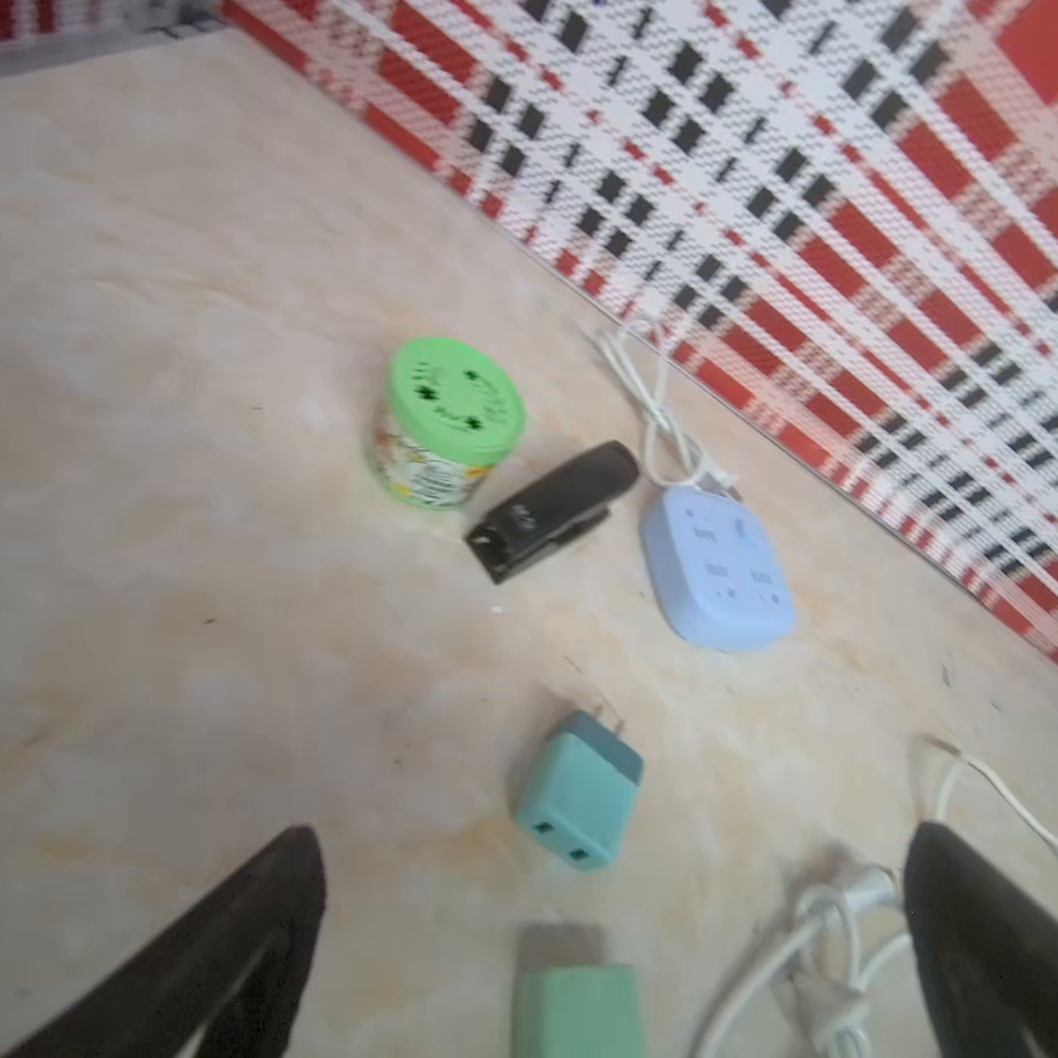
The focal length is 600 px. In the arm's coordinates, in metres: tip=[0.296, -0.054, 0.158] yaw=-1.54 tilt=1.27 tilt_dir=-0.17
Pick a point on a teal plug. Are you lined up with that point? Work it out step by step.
Teal plug: pixel (586, 773)
Going straight down, the gripper lands at: (343, 993)
Gap right in the image ≈ 0.071 m
Gap up in the image ≈ 0.071 m
Image right, in the arm's axes = (cos(yaw), sin(yaw)) = (cos(-1.54), sin(-1.54)) = (0.031, -1.000)
Image up, in the arm's axes = (-sin(yaw), cos(yaw)) = (1.000, 0.031)
Move = gap right × image right + gap up × image up = 0.071 × (0.031, -1.000) + 0.071 × (1.000, 0.031) = (0.073, -0.069) m
Goal = tip + move = (0.296, -0.054) + (0.073, -0.069) = (0.369, -0.123) m
Length of the move = √(0.073² + (-0.069)²) = 0.100 m
Lined up (within 0.02 m)? 0.100 ≥ 0.02, so no
